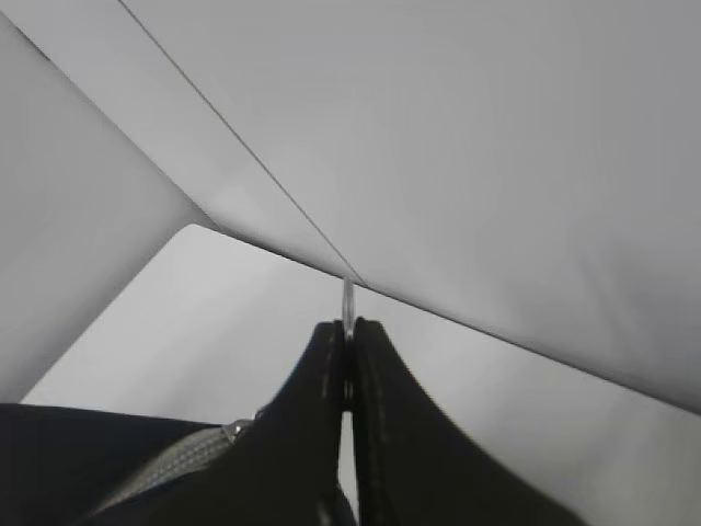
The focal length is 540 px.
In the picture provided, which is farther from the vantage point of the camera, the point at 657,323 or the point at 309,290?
the point at 309,290

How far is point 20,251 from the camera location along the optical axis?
0.672 m

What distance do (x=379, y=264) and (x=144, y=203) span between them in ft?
1.652

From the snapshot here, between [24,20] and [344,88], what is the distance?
0.501 m

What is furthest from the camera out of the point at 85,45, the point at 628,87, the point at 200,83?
the point at 85,45

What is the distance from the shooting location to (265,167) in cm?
36.2

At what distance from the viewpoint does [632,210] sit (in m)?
0.154

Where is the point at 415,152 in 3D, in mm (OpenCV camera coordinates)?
(25, -35, 210)

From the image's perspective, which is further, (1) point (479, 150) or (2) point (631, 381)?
(2) point (631, 381)

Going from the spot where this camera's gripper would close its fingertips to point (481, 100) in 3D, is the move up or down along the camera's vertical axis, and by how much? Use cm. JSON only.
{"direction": "up", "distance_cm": 6.8}

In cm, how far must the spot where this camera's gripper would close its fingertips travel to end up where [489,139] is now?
9.0

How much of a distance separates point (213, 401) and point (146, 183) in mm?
416

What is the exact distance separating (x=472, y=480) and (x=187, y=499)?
3.3 centimetres

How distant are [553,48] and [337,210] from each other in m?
0.210

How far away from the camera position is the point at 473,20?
139mm

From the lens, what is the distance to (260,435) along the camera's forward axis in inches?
2.97

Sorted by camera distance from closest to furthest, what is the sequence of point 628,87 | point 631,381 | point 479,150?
point 628,87, point 479,150, point 631,381

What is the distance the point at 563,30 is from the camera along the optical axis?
12.4cm

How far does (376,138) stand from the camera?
223 mm

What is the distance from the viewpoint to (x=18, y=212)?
66.2 cm

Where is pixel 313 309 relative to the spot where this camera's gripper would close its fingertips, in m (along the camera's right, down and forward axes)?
(-0.030, 0.028, 0.309)

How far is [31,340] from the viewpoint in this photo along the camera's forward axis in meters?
0.703

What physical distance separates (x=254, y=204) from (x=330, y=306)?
125mm

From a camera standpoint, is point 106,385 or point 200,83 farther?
point 106,385

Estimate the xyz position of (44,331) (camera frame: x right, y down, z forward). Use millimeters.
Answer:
(-404, 116, 709)

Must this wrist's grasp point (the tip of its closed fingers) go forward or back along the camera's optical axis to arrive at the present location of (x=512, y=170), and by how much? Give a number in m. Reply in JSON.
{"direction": "forward", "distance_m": 0.056}

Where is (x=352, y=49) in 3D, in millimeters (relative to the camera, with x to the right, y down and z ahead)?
(0, -66, 185)
